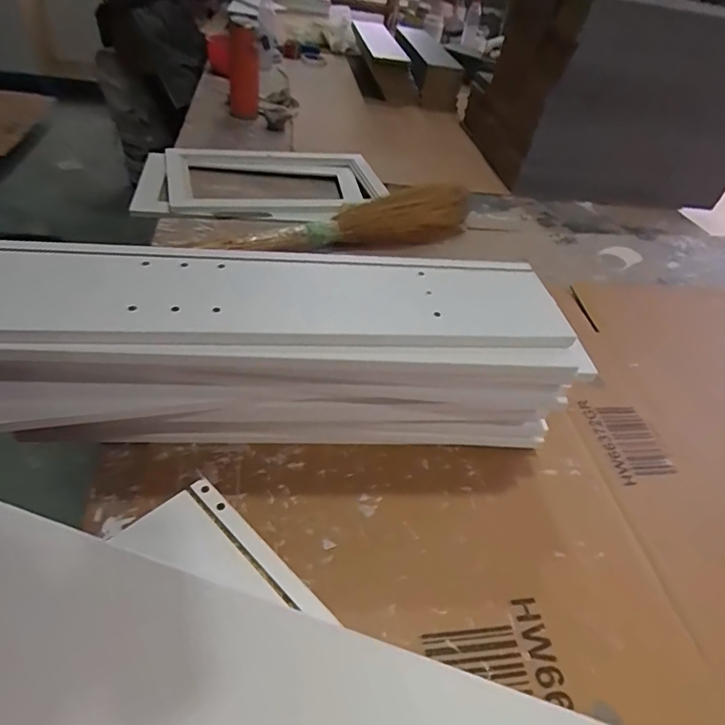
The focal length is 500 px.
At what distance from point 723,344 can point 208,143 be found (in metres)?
1.00

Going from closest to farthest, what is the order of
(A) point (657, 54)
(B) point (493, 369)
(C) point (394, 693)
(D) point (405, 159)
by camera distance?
(C) point (394, 693)
(B) point (493, 369)
(A) point (657, 54)
(D) point (405, 159)

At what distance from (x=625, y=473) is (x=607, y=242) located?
1.930ft

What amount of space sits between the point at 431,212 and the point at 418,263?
42.5 centimetres

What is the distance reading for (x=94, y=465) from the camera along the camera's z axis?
0.50 meters

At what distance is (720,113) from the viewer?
106.2 cm

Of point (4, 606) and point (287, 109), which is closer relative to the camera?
point (4, 606)

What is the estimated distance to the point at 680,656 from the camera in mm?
440

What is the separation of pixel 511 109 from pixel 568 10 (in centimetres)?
28.2

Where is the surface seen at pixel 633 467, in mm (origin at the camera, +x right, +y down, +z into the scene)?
(315, 122, 585)

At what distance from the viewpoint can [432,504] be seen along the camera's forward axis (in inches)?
20.28

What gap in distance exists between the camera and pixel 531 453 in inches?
22.62

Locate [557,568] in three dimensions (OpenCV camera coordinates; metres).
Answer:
(0.188, 0.198, 0.482)

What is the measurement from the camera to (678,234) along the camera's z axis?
107.2 centimetres

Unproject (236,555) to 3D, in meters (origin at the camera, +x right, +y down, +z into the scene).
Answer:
(-0.089, 0.136, 0.355)

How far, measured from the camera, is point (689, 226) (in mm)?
1108

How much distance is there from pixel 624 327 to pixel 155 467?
0.69 m

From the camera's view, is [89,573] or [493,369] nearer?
[89,573]

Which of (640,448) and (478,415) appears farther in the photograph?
(640,448)

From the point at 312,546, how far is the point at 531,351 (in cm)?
26.6

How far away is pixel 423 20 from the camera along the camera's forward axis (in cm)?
208.9

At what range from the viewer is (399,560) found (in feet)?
1.53

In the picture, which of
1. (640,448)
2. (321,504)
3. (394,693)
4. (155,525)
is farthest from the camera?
(640,448)
